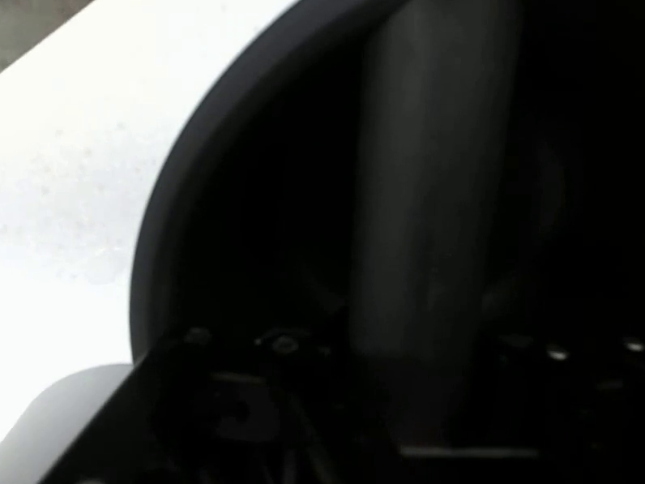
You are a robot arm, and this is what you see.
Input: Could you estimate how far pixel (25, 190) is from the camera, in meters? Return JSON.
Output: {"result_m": 0.261}
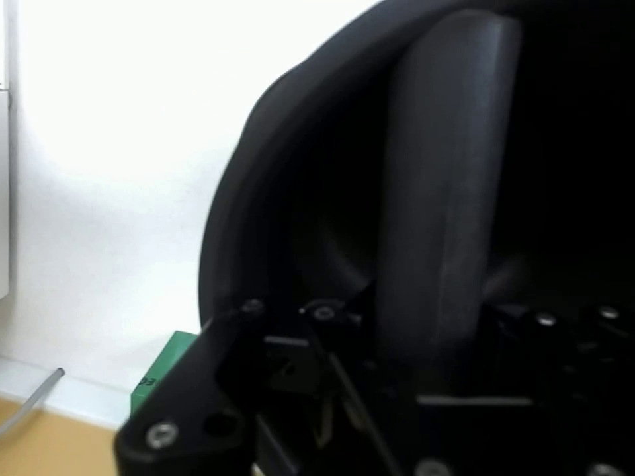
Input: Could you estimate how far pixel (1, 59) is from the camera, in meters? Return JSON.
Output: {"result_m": 0.466}
